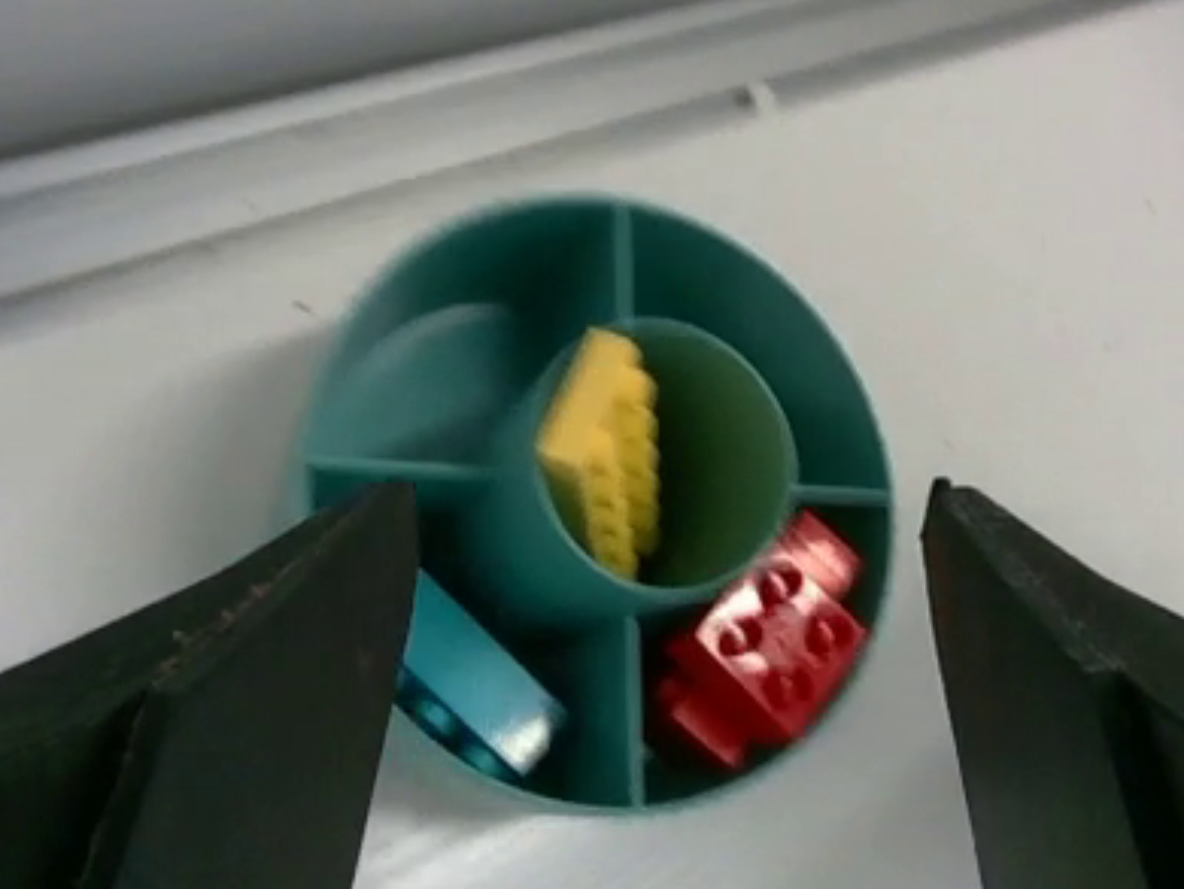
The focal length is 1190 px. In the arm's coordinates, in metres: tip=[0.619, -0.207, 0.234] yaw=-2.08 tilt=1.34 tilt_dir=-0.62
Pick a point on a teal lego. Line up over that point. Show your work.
Teal lego: pixel (472, 681)
Spot straight below the gripper: (442, 691)
Gap right in the image ≈ 0.007 m
Gap up in the image ≈ 0.003 m
Image right, in the arm's axes = (cos(yaw), sin(yaw)) = (cos(-2.08), sin(-2.08)) = (-0.487, -0.873)
Image up, in the arm's axes = (-sin(yaw), cos(yaw)) = (0.873, -0.487)
Move = gap right × image right + gap up × image up = 0.007 × (-0.487, -0.873) + 0.003 × (0.873, -0.487) = (-0.001, -0.008) m
Target = tip + move = (0.619, -0.207) + (-0.001, -0.008) = (0.618, -0.215) m
Distance to move = √((-0.001)² + (-0.008)²) = 0.008 m
Lined up before the move (within 0.02 m)? 0.008 < 0.02, so yes
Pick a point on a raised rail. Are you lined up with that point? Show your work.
Raised rail: pixel (648, 43)
Spot straight below the gripper: (442, 691)
Gap right in the image ≈ 0.076 m
Gap up in the image ≈ 0.273 m
Image right, in the arm's axes = (cos(yaw), sin(yaw)) = (cos(-2.08), sin(-2.08)) = (-0.487, -0.873)
Image up, in the arm's axes = (-sin(yaw), cos(yaw)) = (0.873, -0.487)
Move = gap right × image right + gap up × image up = 0.076 × (-0.487, -0.873) + 0.273 × (0.873, -0.487) = (0.201, -0.199) m
Target = tip + move = (0.619, -0.207) + (0.201, -0.199) = (0.820, -0.406) m
Distance to move = √(0.201² + (-0.199)²) = 0.283 m
Lined up (within 0.02 m)? 0.283 ≥ 0.02, so no
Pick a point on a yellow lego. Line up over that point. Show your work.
Yellow lego: pixel (605, 447)
Spot straight below the gripper: (442, 691)
Gap right in the image ≈ 0.020 m
Gap up in the image ≈ 0.043 m
Image right, in the arm's axes = (cos(yaw), sin(yaw)) = (cos(-2.08), sin(-2.08)) = (-0.487, -0.873)
Image up, in the arm's axes = (-sin(yaw), cos(yaw)) = (0.873, -0.487)
Move = gap right × image right + gap up × image up = 0.020 × (-0.487, -0.873) + 0.043 × (0.873, -0.487) = (0.028, -0.038) m
Target = tip + move = (0.619, -0.207) + (0.028, -0.038) = (0.647, -0.245) m
Distance to move = √(0.028² + (-0.038)²) = 0.047 m
Lined up before the move (within 0.02 m)? 0.047 ≥ 0.02, so no
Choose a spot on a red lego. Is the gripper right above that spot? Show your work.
Red lego: pixel (772, 641)
Spot straight below the gripper: (442, 691)
Gap right in the image ≈ 0.068 m
Gap up in the image ≈ 0.010 m
Image right, in the arm's axes = (cos(yaw), sin(yaw)) = (cos(-2.08), sin(-2.08)) = (-0.487, -0.873)
Image up, in the arm's axes = (-sin(yaw), cos(yaw)) = (0.873, -0.487)
Move = gap right × image right + gap up × image up = 0.068 × (-0.487, -0.873) + 0.010 × (0.873, -0.487) = (-0.024, -0.064) m
Target = tip + move = (0.619, -0.207) + (-0.024, -0.064) = (0.595, -0.271) m
Distance to move = √((-0.024)² + (-0.064)²) = 0.068 m
Lined up (within 0.02 m)? 0.068 ≥ 0.02, so no
